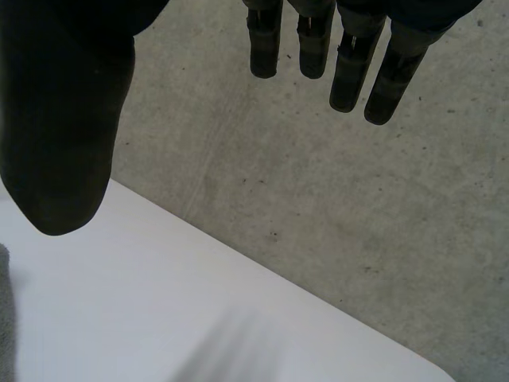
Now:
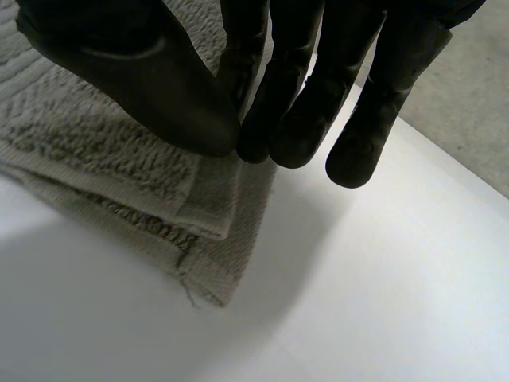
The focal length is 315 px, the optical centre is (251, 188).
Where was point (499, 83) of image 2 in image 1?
[352, 253]
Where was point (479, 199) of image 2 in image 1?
[360, 361]
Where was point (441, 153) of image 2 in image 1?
[328, 312]
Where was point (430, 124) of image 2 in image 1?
[316, 285]
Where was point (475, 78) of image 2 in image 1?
[335, 250]
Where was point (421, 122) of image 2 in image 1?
[309, 284]
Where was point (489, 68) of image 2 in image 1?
[342, 243]
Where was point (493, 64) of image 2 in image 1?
[343, 240]
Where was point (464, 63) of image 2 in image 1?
[325, 240]
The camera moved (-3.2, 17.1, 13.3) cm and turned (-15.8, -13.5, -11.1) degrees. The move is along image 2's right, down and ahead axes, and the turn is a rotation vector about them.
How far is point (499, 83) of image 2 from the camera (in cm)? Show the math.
Same point in image 1: (352, 253)
Lens distortion: small
Without the rotation = (352, 253) rotated by (15.8, 13.5, 11.1) degrees = (430, 195)
Shift in y = 195 - 83 = 112 px
Pixels from centre = 195 - 188 = 7 px
Depth = (focal length × move down - pixels from centre × move ahead) / shift = (315 × 17.1 - 7 × 13.3) / 112 = (5386.5 - 93.1) / 112 = 5293.4 / 112 = 47.3 cm
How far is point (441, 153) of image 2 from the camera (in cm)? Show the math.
Same point in image 1: (328, 312)
Lens distortion: small
Without the rotation = (328, 312) rotated by (15.8, 13.5, 11.1) degrees = (386, 245)
Shift in y = 245 - 153 = 92 px
Pixels from centre = 245 - 188 = 57 px
Depth = (focal length × move down - pixels from centre × move ahead) / shift = (315 × 17.1 - 57 × 13.3) / 92 = (5386.5 - 758.1) / 92 = 4628.4 / 92 = 50.3 cm
